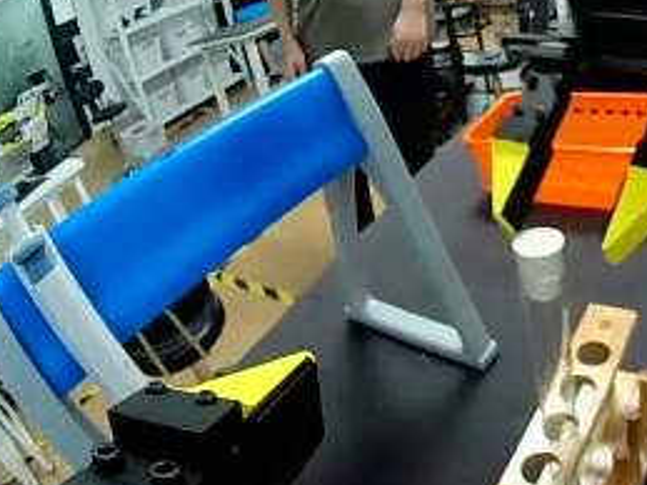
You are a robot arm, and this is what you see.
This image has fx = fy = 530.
> In this picture, how far from the camera is the spot at column 628, row 141? Tell me briefly.
The spot at column 628, row 141 sits about 59.4 cm away.
> Tell me the distance from the viewpoint to the spot at column 445, row 236. Tell me briefly.
It's 61.6 cm away.
> Looking at this photo, what's the depth of the spot at column 53, row 251? Tell me briefly.
Estimated at 23.4 cm.
> how far away is the spot at column 435, row 268 from the spot at column 445, row 236
Tell me briefly.
My estimate is 22.3 cm.
> The spot at column 183, row 46 or the spot at column 435, row 268, farther from camera? Tell me briefly.
The spot at column 183, row 46 is farther.
> Say how far the spot at column 53, row 251 is from the spot at column 108, row 148. Tell me briefly.
approx 495.3 cm
